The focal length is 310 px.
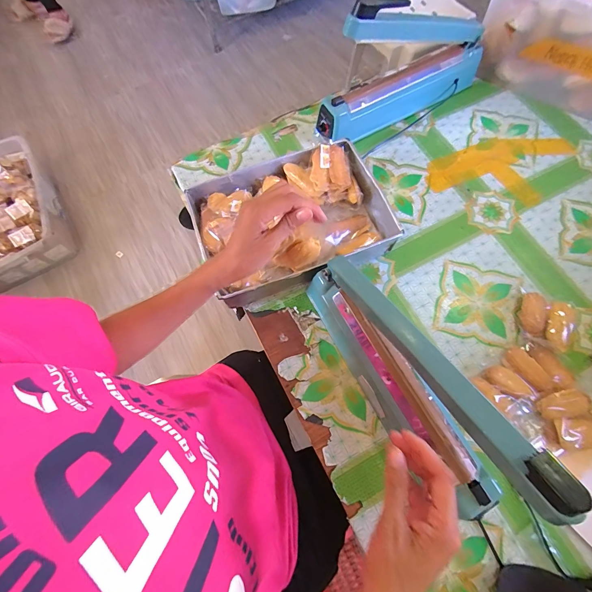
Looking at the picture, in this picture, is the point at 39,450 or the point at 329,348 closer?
the point at 39,450

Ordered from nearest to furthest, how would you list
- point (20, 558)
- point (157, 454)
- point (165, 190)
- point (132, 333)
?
point (20, 558), point (157, 454), point (132, 333), point (165, 190)

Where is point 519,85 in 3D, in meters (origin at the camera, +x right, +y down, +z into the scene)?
(0.524, -0.494, 0.723)

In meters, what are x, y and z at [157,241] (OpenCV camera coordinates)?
(-0.631, -0.247, 1.400)

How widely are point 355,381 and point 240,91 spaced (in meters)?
1.943

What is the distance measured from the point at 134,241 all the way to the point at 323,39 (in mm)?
1463

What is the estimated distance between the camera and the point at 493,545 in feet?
1.424

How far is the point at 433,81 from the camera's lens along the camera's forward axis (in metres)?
0.672

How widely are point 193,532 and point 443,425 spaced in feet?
1.099

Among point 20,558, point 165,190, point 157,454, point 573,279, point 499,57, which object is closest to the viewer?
point 20,558

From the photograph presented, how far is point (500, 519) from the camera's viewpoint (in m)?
0.444

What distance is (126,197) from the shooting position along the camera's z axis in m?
1.515

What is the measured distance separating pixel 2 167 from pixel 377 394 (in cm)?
176.0

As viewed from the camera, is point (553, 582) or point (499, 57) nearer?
point (553, 582)

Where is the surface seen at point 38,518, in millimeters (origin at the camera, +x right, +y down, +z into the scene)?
(-132, 114, 158)

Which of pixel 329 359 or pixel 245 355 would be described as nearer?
pixel 329 359

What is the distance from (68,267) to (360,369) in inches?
55.29

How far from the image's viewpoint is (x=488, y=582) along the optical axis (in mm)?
414

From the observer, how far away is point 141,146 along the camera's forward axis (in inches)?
73.15

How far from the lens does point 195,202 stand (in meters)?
0.610

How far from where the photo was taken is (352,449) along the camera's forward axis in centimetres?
47.6

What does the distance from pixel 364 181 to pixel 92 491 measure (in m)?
0.610

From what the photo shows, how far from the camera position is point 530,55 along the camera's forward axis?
2.151ft
